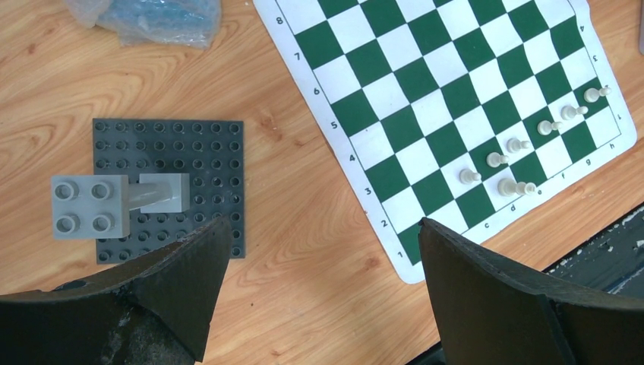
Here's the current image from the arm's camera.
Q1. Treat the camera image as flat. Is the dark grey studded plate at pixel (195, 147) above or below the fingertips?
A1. above

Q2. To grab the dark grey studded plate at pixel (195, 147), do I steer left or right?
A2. left

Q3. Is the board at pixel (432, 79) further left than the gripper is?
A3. no

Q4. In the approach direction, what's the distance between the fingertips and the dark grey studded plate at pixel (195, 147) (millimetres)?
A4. approximately 131 mm

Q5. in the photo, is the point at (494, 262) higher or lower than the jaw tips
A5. lower

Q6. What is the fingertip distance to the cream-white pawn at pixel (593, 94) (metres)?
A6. approximately 0.390 m

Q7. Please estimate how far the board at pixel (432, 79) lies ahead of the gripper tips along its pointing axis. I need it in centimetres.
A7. approximately 21.9 cm

